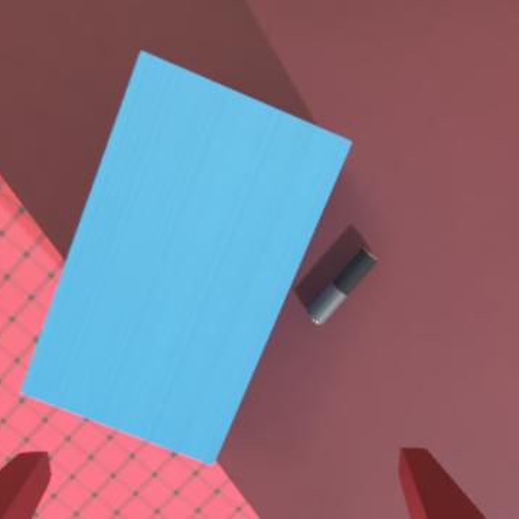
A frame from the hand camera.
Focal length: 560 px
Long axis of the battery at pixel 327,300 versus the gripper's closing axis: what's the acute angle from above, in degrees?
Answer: 50 degrees.
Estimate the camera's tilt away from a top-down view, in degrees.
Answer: 11 degrees.
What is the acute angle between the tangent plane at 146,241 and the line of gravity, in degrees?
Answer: 90 degrees.
